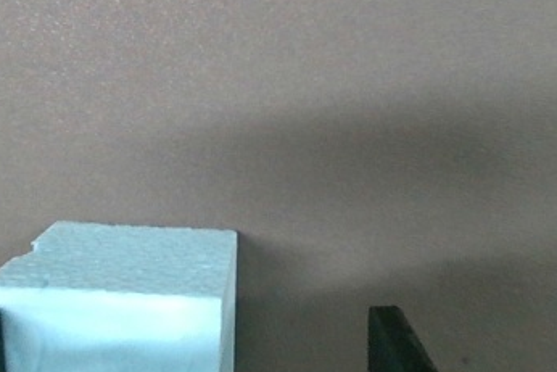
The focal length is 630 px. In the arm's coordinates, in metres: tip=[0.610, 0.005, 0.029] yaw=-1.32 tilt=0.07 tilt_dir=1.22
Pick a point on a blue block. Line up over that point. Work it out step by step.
Blue block: at (119, 356)
Spot straight below the gripper: (189, 349)
Error right in the image ~ -0.014 m
Error up in the image ~ 0.007 m
Image right, in the arm's axes = (cos(yaw), sin(yaw)) = (cos(-1.32), sin(-1.32)) = (0.248, -0.969)
Image up, in the arm's axes = (-sin(yaw), cos(yaw)) = (0.969, 0.248)
Move = error right * image right + error up * image up = -0.014 * (0.248, -0.969) + 0.007 * (0.969, 0.248) = (0.003, 0.015) m
Goal = tip + move = (0.610, 0.005) + (0.003, 0.015) = (0.613, 0.020) m
Length of the move = sqrt(0.003**2 + 0.015**2) = 0.015 m
Lined up to begin with (within 0.02 m)? 0.015 < 0.02, so yes
